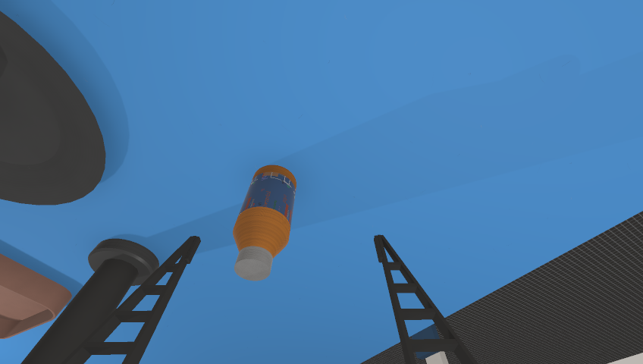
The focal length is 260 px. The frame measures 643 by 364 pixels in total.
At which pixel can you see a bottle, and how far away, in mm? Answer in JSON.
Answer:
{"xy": [264, 221], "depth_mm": 231}

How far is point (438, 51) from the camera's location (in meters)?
0.232

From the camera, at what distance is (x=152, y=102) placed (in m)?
0.261

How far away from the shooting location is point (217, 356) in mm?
611

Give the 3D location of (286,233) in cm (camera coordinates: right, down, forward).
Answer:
(-3.3, 4.8, 24.3)

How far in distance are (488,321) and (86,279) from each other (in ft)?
9.178

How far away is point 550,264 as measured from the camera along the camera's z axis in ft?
5.884

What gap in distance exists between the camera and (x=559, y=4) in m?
0.211

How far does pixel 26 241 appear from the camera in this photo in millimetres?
382

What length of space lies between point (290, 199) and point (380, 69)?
155mm

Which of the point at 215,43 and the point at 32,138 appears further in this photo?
the point at 32,138

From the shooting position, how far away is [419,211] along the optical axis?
1.128ft

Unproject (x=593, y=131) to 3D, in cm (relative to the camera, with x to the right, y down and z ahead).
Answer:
(28.8, -5.3, 27.6)

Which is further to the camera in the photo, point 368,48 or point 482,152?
point 482,152

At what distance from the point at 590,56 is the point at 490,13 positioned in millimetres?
106

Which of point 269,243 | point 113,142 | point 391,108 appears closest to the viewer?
point 269,243

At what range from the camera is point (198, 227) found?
1.192ft

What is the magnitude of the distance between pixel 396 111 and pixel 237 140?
171mm
